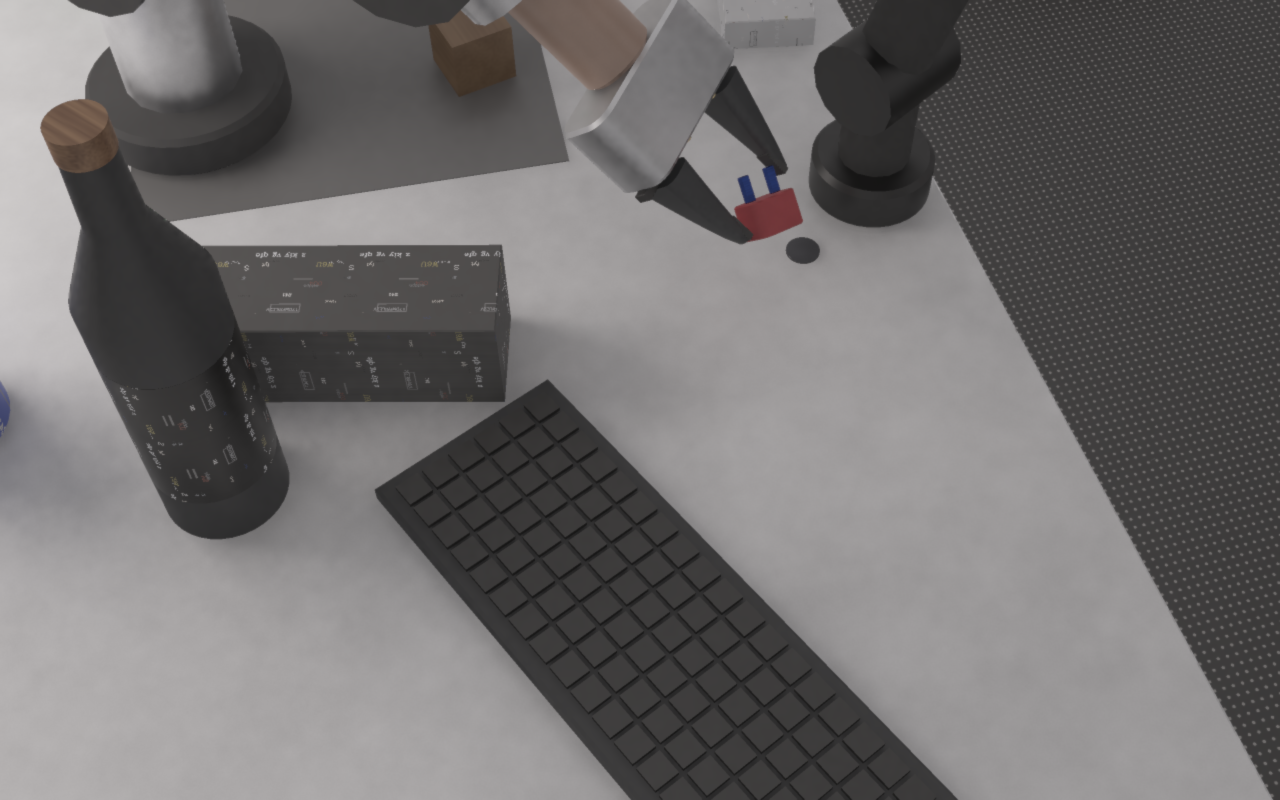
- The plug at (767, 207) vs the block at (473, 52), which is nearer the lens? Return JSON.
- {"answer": "plug"}
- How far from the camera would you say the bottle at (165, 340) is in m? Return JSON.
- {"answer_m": 0.761}
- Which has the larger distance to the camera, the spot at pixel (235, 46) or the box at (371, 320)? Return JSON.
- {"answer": "spot at pixel (235, 46)"}
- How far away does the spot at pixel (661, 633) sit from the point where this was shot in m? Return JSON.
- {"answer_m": 0.850}
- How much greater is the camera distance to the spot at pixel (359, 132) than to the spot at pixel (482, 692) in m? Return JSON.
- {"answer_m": 0.261}
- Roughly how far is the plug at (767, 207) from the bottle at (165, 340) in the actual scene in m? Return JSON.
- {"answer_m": 0.370}
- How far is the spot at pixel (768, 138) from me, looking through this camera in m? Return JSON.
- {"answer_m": 0.945}
